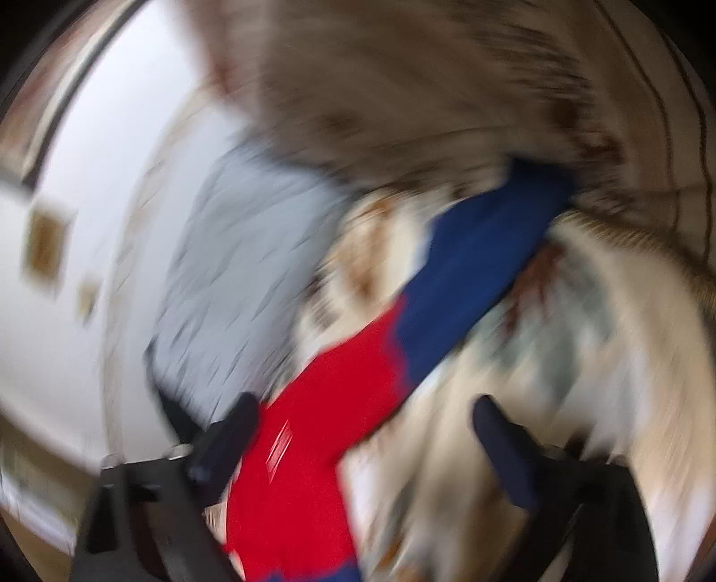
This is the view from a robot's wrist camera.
From the camera, how far is the spot at x=168, y=384?
Somewhere near 51.9 cm.
Estimate depth: the spot at x=586, y=406.
Maybe 9.7 cm.
Compared to the spot at x=538, y=354, how much farther from the lens is the spot at x=215, y=172?
About 32.9 cm further away.
Which is the closer of the two, the spot at x=300, y=189 or the spot at x=385, y=463?
That's the spot at x=385, y=463.
Check whether the distance from the camera to the spot at x=352, y=391 exceeds 70 cm. Reply YES or NO.
NO.
Compute the norm of the vector from the spot at x=215, y=172 to the spot at x=300, y=189.
About 22.4 cm, straight-line.
